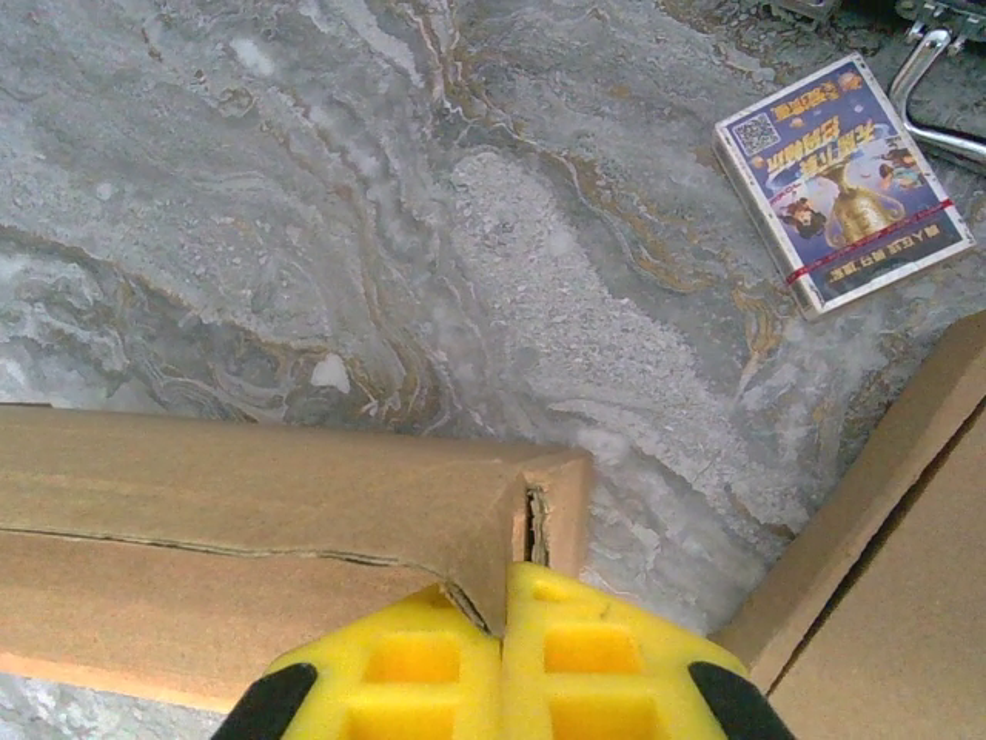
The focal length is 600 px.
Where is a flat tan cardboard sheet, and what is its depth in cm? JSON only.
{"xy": [902, 592], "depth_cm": 18.7}
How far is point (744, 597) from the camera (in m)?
0.245
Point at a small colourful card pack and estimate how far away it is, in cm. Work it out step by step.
Location: (845, 182)
Opposite edges: (786, 89), (892, 283)
Size in pixels = √((892 - 786)² + (283 - 89)²) = 221 px
Real size ≈ 8.8 cm
Distance from the camera = focal length × real size / size in pixels = 600 × 8.8 / 221 = 23.9 cm
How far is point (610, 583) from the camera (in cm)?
25.8
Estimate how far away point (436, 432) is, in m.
0.282
